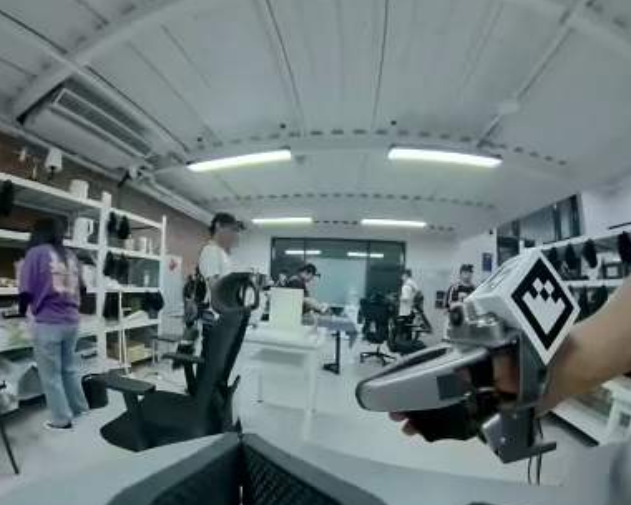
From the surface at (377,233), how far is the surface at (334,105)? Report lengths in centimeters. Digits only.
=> 346.1
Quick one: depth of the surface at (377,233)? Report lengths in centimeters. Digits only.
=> 568.8
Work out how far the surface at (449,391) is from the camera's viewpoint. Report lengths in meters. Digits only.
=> 0.173
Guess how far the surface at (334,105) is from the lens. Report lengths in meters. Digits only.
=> 2.585
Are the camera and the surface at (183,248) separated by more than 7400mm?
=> No
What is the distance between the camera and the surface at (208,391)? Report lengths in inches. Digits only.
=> 29.0
